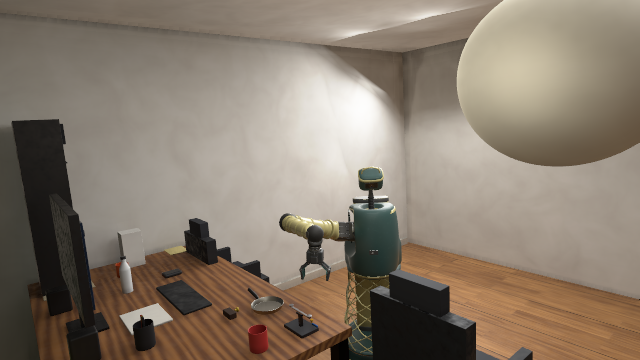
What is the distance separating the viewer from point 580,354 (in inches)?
113.78

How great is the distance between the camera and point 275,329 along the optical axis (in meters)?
2.027

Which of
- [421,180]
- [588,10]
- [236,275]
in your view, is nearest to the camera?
[588,10]

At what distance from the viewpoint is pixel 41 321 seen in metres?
2.275

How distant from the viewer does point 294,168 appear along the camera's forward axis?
433.7 centimetres

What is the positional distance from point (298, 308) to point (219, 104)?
2.247 meters

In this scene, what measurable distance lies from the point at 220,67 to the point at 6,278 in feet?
7.842

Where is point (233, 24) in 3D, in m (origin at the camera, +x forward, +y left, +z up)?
(3.347, 0.745, 1.340)

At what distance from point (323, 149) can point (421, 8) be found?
6.253 feet

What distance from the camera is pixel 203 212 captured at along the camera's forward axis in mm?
3705

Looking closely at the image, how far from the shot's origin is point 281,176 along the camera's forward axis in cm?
423.5

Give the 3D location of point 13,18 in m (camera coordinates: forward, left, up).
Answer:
(2.719, 2.145, 1.130)

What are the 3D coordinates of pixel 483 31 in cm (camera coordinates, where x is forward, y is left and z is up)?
(112.9, -47.5, 43.2)

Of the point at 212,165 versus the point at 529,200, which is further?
the point at 529,200

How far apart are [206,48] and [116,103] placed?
0.955 metres

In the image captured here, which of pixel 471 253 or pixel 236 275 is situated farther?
pixel 471 253

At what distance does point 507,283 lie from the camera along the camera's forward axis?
415.3cm

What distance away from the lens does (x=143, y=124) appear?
10.852ft

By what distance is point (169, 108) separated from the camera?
343.3 cm

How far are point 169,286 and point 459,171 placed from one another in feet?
12.107

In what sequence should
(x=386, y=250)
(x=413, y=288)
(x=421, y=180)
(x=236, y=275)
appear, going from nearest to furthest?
(x=413, y=288)
(x=386, y=250)
(x=236, y=275)
(x=421, y=180)

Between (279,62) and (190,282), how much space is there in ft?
8.037

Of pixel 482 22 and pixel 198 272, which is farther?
pixel 198 272
